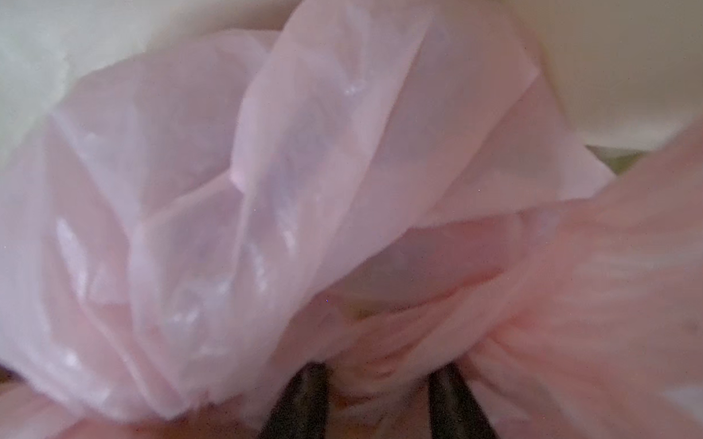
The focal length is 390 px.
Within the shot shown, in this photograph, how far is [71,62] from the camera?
7.8cm

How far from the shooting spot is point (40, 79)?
0.078m

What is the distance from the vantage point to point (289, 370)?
100 mm

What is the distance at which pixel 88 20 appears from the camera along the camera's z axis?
0.242ft

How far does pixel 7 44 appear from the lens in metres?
0.072

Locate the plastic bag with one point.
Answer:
(316, 198)
